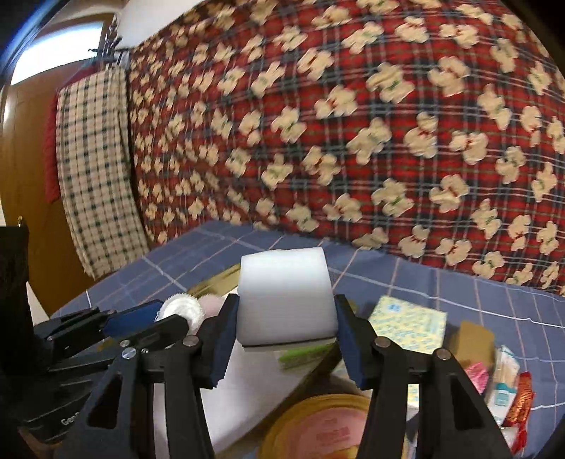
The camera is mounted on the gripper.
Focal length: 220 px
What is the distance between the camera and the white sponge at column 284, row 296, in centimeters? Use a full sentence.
The z-distance from the camera to the white sponge at column 284, row 296 is 11.4 cm.

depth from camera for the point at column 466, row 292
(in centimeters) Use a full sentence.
From where the picture was taken, the point at column 466, row 292 is about 28.3 cm away.

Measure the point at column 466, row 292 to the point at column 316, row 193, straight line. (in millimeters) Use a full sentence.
Measured point to point, the point at column 466, row 292 and the point at column 316, row 193 are 355 mm apart.

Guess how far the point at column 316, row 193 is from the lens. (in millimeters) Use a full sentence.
Measured from the camera, the point at column 316, row 193 is 424 mm away.

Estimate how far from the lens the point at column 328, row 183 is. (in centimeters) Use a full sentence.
Looking through the camera, the point at column 328, row 183 is about 40.0 cm away.

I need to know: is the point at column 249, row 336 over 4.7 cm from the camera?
Yes.

